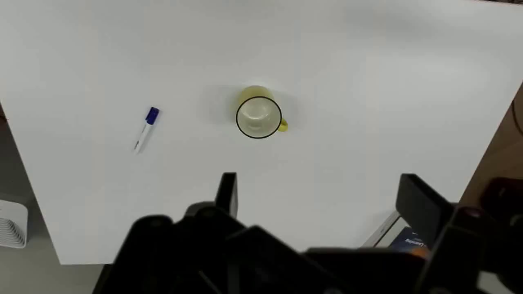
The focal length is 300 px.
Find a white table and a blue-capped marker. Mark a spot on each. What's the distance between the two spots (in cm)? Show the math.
White table: at (102, 204), depth ≈ 81.5 cm
Blue-capped marker: at (145, 128), depth ≈ 71.0 cm
Offset across the image ≈ 25.5 cm
Depth offset = 81.5 − 71.0 = 10.5 cm
Total distance = √(offset across the image² + depth offset²) = √(25.5² + 10.5²) = 27.6 cm
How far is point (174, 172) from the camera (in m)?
0.785
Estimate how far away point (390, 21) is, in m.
0.642
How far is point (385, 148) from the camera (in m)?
0.817
